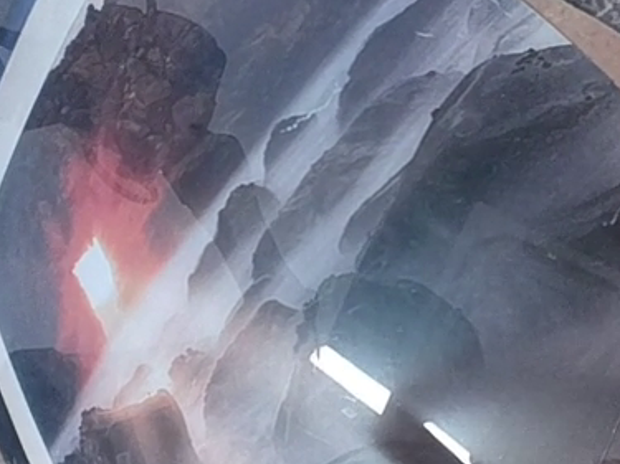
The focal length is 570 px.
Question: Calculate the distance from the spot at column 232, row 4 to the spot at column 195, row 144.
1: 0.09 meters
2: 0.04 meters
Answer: 2: 0.04 meters

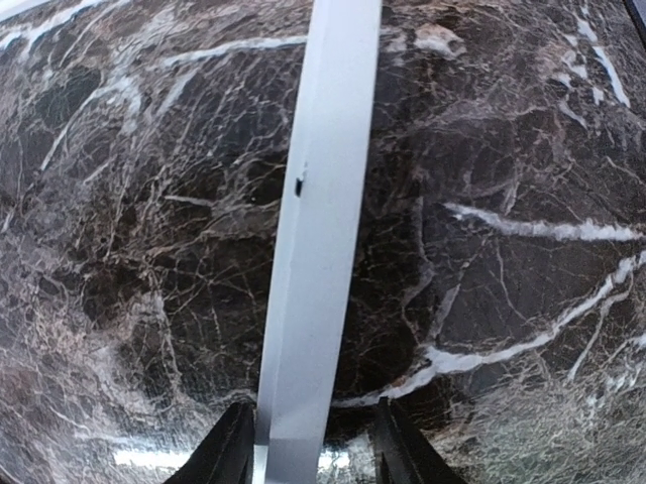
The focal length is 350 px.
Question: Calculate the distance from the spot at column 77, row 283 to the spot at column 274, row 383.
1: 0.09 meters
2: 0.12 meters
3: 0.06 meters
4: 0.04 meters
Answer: 1: 0.09 meters

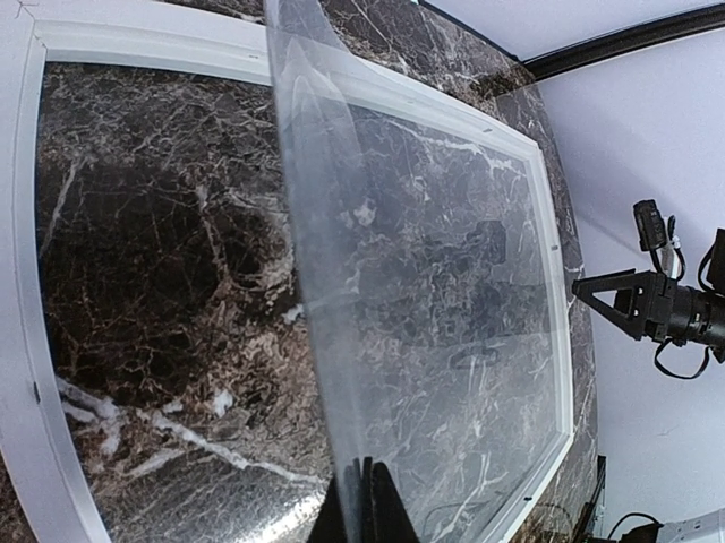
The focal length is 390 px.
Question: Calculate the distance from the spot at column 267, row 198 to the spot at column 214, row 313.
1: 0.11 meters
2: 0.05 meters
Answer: 2: 0.05 meters

